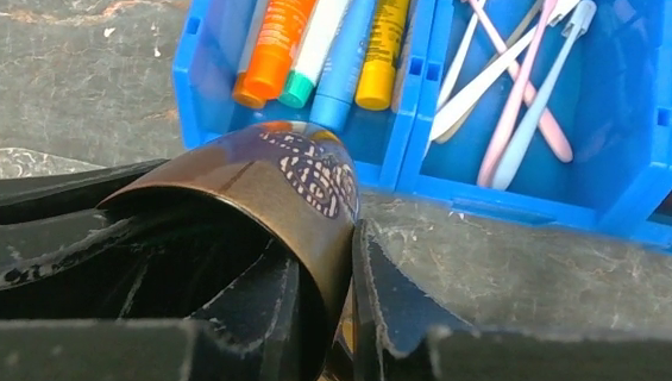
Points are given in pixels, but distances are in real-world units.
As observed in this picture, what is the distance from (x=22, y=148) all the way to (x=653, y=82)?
467mm

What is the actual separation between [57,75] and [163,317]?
0.37 metres

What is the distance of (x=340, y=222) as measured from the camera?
13.0 centimetres

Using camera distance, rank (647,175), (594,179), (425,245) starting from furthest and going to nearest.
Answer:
(425,245) → (594,179) → (647,175)

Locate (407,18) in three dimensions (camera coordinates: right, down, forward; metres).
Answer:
(0.059, -0.142, 0.421)

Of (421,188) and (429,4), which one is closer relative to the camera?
(429,4)

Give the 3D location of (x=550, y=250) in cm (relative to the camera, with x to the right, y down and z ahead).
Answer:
(16.9, 4.7, 40.7)

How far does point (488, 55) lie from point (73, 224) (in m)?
0.39

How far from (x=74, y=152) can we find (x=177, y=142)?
0.277ft

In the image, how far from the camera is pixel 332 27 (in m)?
0.41

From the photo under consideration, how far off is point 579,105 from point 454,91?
103 millimetres

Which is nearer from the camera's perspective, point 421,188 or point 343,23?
point 421,188

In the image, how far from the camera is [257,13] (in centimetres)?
40.0

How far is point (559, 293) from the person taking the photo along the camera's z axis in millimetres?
401

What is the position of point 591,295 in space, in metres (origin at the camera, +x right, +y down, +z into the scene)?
(0.199, 0.082, 0.401)

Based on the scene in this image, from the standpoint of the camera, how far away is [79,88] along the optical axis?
0.42 meters

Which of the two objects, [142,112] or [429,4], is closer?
[429,4]

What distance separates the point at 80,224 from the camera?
0.11 meters

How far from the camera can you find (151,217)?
126mm

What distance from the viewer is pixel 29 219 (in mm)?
109

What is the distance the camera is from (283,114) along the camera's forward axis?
0.42m

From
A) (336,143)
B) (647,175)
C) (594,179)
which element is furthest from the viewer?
(594,179)
